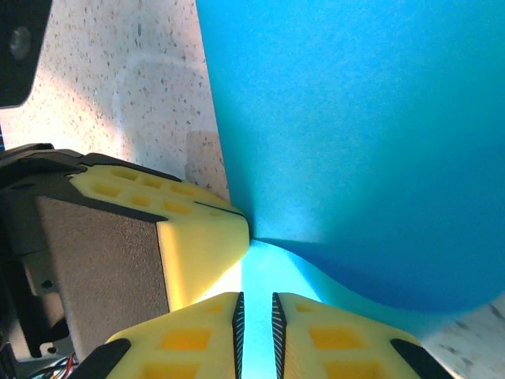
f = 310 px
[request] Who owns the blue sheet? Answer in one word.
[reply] Unknown
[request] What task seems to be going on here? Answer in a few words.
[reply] Handling or folding a blue sheet
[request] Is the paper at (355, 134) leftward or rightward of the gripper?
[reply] The answer is right.
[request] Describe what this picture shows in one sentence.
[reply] A close-up view shows yellow gripper fingers next to a bright blue sheet that curls up over a speckled, light-colored surface.
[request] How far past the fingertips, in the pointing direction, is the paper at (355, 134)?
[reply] The paper at (355, 134) is 17 millimetres ahead.
